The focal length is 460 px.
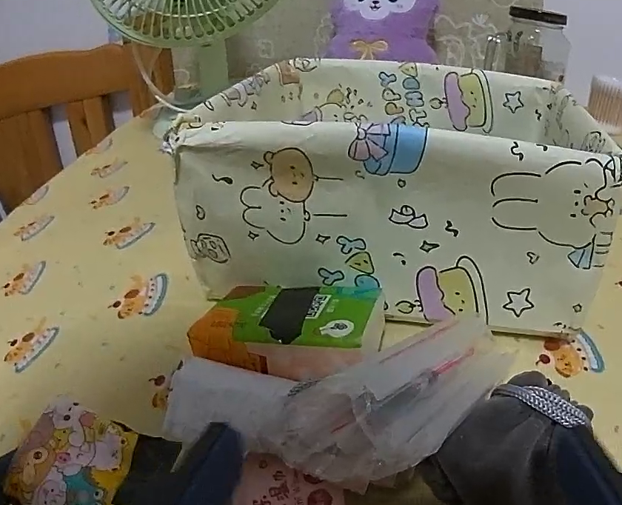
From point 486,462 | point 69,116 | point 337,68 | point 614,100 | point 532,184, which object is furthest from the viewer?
point 69,116

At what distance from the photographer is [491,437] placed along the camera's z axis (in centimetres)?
12.4

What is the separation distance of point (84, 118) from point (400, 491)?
32.41 inches

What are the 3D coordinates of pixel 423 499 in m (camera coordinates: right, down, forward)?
(0.037, 0.087, 0.141)

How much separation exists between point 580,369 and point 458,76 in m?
0.200

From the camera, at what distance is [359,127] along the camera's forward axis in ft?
0.542

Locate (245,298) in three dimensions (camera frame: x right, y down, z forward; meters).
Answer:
(-0.029, 0.020, 0.200)

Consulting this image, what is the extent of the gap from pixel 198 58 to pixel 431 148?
422 millimetres

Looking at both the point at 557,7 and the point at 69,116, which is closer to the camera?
the point at 557,7

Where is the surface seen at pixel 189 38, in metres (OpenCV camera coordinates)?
(-0.127, -0.211, 0.407)

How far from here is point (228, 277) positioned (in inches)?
8.78

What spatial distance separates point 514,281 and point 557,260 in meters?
0.021

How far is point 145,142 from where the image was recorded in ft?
1.628

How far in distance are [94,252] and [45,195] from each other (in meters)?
0.167

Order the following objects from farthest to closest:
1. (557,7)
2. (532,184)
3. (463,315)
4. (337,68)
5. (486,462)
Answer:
(557,7)
(337,68)
(463,315)
(532,184)
(486,462)

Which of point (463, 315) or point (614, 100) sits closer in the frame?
point (463, 315)

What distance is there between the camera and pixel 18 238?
338 millimetres

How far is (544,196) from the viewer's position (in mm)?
157

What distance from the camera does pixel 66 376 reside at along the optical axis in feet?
0.678

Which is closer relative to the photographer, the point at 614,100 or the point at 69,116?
the point at 614,100

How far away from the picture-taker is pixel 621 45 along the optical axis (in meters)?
0.502

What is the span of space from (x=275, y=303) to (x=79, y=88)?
0.734 meters

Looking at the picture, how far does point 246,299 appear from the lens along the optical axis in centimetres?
19.7
